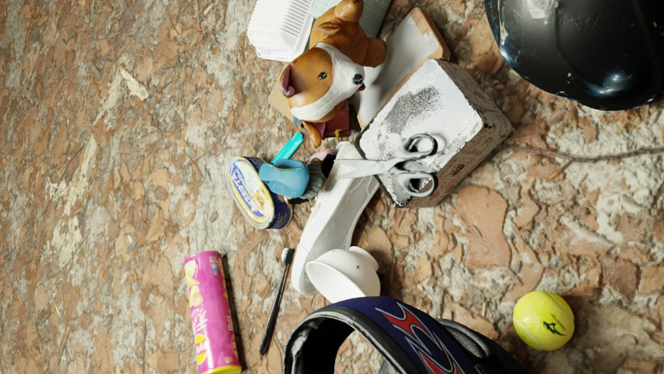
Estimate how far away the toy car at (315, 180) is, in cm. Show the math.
Opposite edges: (328, 148), (297, 204)
True size across the line of sight ≈ 10.2 cm
Size in pixels = sqrt((328 - 297)^2 + (204 - 148)^2) = 64 px
Focal length ≈ 680 px
Depth = focal length * true size / size in pixels = 680 * 10.2 / 64 = 108.4 cm
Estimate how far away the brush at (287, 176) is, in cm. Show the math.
Opposite edges: (259, 169), (322, 185)
True size across the line of sight ≈ 9.7 cm
Size in pixels = sqrt((322 - 259)^2 + (185 - 169)^2) = 65 px
Depth = focal length * true size / size in pixels = 680 * 9.7 / 65 = 101.5 cm
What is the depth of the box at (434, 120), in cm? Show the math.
Opposite edges: (388, 37), (484, 160)
True size across the line of sight ≈ 21.8 cm
Size in pixels = sqrt((484 - 388)^2 + (160 - 37)^2) = 156 px
Depth = focal length * true size / size in pixels = 680 * 21.8 / 156 = 95.0 cm
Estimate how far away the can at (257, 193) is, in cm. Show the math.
Opposite edges: (236, 157), (277, 229)
True size across the line of sight ≈ 14.2 cm
Size in pixels = sqrt((277 - 236)^2 + (229 - 157)^2) = 83 px
Depth = focal length * true size / size in pixels = 680 * 14.2 / 83 = 116.3 cm
